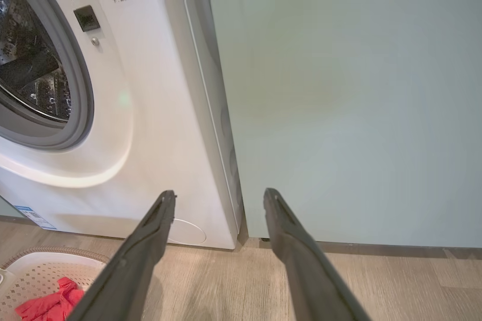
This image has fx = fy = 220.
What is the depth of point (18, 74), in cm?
47.4
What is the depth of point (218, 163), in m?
0.32
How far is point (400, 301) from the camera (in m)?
0.39
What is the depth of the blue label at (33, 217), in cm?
60.9
